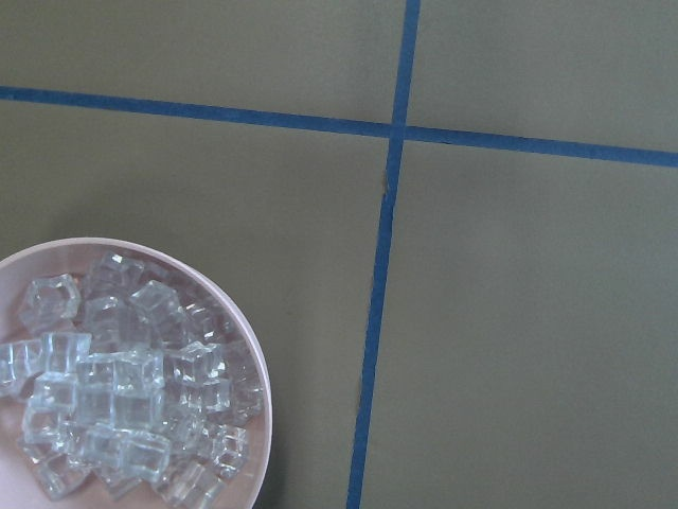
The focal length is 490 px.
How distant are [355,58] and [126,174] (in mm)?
188

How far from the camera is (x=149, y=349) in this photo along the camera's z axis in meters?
0.306

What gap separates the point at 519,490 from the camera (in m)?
0.352

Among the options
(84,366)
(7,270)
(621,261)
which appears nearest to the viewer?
(7,270)

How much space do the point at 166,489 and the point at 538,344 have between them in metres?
0.269

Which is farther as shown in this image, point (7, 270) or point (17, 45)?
point (17, 45)

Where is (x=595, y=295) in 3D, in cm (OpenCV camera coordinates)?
(18.1, 3.0, 34.7)

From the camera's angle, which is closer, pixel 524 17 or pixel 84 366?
pixel 84 366

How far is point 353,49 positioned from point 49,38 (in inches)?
8.98

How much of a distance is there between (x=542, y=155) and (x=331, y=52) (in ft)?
0.552

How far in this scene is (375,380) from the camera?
356 millimetres

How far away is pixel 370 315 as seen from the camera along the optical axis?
1.167 feet

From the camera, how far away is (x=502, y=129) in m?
0.348

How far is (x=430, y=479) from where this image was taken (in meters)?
0.355

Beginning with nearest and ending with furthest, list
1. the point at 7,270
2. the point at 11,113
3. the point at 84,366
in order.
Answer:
1. the point at 7,270
2. the point at 84,366
3. the point at 11,113

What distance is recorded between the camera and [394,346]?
355 mm

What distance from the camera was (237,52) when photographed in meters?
0.357

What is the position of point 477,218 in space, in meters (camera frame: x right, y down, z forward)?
(0.098, -0.024, 0.350)

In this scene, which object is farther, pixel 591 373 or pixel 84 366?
pixel 591 373

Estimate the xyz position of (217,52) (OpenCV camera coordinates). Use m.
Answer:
(-0.090, -0.146, 0.358)

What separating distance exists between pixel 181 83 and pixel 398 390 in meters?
0.275

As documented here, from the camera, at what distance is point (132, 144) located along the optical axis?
363 mm

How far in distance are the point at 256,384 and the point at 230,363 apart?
0.022 metres
